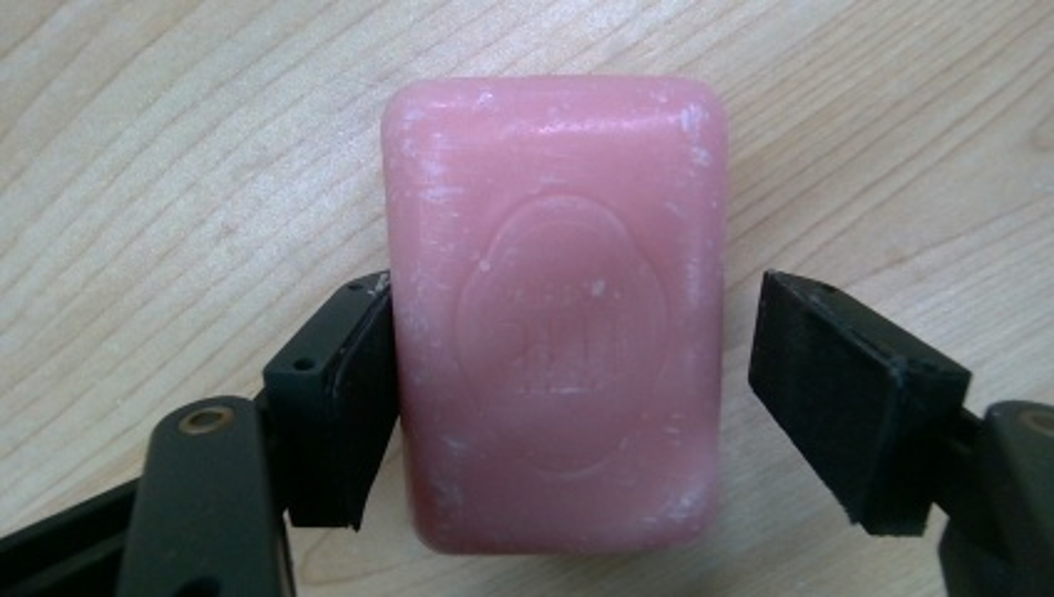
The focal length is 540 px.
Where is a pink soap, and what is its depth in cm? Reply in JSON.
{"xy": [555, 172], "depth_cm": 6.8}
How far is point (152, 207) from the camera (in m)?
0.106
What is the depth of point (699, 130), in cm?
6.9
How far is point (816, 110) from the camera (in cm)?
10.4
